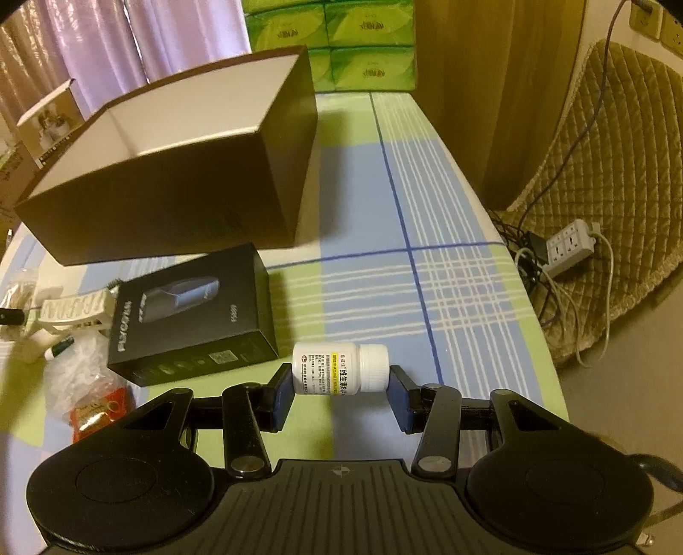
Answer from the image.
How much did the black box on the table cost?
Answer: The photo doesn't show what the box cost, so I can't tell.
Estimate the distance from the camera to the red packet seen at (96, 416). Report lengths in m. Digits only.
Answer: 0.177
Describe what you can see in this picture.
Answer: A black gripper is around a small white bottle at a table with a checked cloth, which also holds a black box, a large open box, green packs and some small wrapped items, with a chair to the right.
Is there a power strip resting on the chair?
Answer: Yes, a white power strip is on the chair at the right.
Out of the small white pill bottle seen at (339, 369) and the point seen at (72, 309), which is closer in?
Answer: small white pill bottle
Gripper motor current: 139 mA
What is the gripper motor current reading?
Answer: 139 mA
